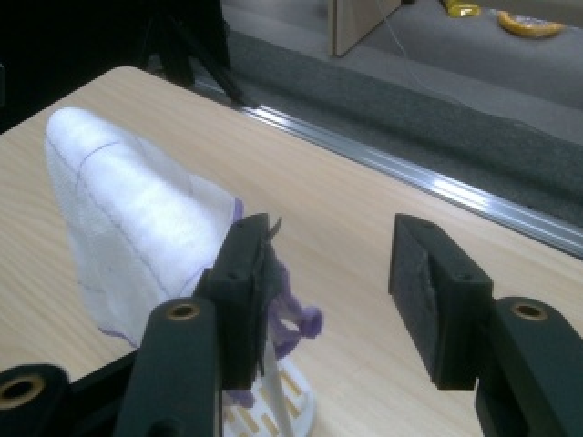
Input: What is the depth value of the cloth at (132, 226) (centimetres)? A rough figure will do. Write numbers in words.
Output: Fourteen centimetres
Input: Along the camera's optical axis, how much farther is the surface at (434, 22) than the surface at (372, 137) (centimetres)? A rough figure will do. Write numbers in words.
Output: Forty-six centimetres
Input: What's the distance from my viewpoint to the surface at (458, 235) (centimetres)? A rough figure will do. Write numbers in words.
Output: Thirty-seven centimetres
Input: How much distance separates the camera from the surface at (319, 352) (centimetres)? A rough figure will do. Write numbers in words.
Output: Thirty-one centimetres
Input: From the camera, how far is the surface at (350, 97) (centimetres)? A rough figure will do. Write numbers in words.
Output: One hundred fifty-three centimetres
